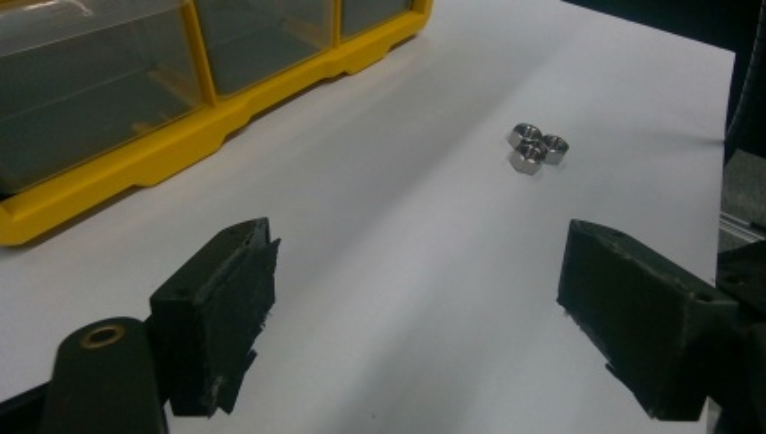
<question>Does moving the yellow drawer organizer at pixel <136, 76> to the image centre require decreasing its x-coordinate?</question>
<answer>no</answer>
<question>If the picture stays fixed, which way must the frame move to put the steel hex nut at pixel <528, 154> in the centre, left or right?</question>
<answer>right</answer>
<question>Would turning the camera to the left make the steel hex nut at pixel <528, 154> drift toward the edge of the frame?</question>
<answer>yes</answer>
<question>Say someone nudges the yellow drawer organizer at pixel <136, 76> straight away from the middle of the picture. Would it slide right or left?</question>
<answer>left</answer>
